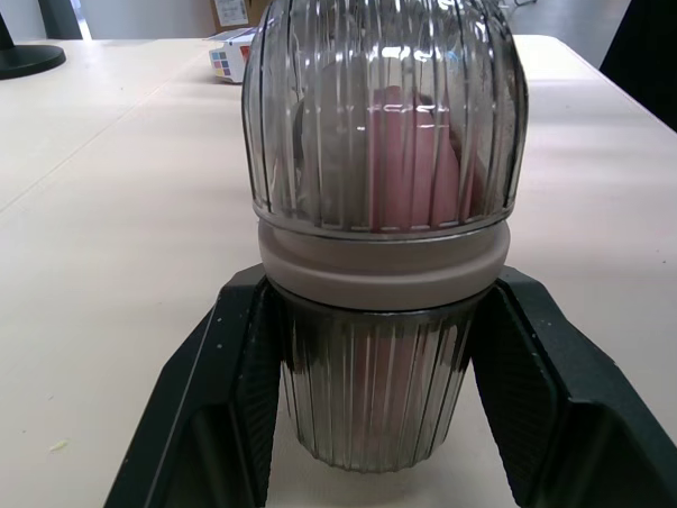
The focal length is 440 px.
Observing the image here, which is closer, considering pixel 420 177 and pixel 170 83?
pixel 420 177

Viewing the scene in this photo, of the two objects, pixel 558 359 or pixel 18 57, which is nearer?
pixel 558 359

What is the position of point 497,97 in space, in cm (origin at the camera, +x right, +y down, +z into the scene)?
(2.4, -2.4, 6.6)

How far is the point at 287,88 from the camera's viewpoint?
0.067 meters

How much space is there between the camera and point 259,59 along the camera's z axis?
0.233ft

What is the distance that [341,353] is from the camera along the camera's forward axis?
78 mm

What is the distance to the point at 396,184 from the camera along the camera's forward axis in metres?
0.063

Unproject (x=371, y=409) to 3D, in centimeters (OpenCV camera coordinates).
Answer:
(0.6, 3.0, 8.6)

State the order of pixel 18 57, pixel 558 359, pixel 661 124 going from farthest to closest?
pixel 18 57 > pixel 661 124 > pixel 558 359

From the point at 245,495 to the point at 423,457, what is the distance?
1.90 inches

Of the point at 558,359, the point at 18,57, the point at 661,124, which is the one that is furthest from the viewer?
the point at 18,57

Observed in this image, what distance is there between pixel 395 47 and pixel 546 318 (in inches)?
1.84

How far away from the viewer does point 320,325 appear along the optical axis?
0.075m

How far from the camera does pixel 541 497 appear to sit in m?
0.066

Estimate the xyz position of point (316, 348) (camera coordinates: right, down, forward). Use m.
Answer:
(-0.004, 0.017, 0.080)

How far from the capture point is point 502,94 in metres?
0.067

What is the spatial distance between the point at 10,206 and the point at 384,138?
10.29 inches

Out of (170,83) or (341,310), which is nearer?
(341,310)

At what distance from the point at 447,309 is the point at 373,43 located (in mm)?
42

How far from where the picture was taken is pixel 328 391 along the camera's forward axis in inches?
3.41

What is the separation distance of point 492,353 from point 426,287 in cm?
2.2

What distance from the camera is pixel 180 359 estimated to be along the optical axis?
6.5 cm
